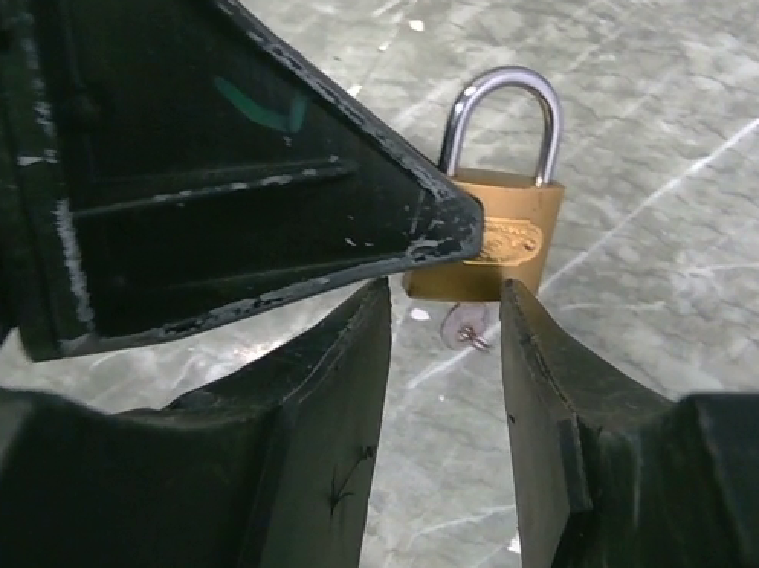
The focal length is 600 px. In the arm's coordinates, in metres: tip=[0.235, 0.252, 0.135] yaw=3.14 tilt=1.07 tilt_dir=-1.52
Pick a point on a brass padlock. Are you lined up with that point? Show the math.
Brass padlock: pixel (519, 202)
Where the gripper would land if it went straight down: (443, 292)
Error right in the picture ≈ 0.019 m
Error up in the picture ≈ 0.020 m
Picture right, in the arm's axes = (cos(yaw), sin(yaw)) = (cos(3.14), sin(3.14)) = (-1.000, 0.002)
Picture up, in the arm's axes = (-sin(yaw), cos(yaw)) = (-0.002, -1.000)
Move = error right × picture right + error up × picture up = 0.019 × (-1.000, 0.002) + 0.020 × (-0.002, -1.000) = (-0.019, -0.020) m
Goal = tip + move = (0.235, 0.252) + (-0.019, -0.020) = (0.216, 0.232) m
Length of the move = √((-0.019)² + (-0.020)²) = 0.028 m
Lined up (within 0.02 m)? 0.028 ≥ 0.02, so no
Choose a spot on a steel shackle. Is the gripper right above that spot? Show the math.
Steel shackle: pixel (503, 77)
Where the gripper would land if it went straight down: (443, 292)
Error right in the picture ≈ 0.016 m
Error up in the picture ≈ 0.046 m
Picture right, in the arm's axes = (cos(yaw), sin(yaw)) = (cos(3.14), sin(3.14)) = (-1.000, 0.002)
Picture up, in the arm's axes = (-sin(yaw), cos(yaw)) = (-0.002, -1.000)
Move = error right × picture right + error up × picture up = 0.016 × (-1.000, 0.002) + 0.046 × (-0.002, -1.000) = (-0.016, -0.046) m
Goal = tip + move = (0.235, 0.252) + (-0.016, -0.046) = (0.219, 0.206) m
Length of the move = √((-0.016)² + (-0.046)²) = 0.049 m
Lined up (within 0.02 m)? 0.049 ≥ 0.02, so no
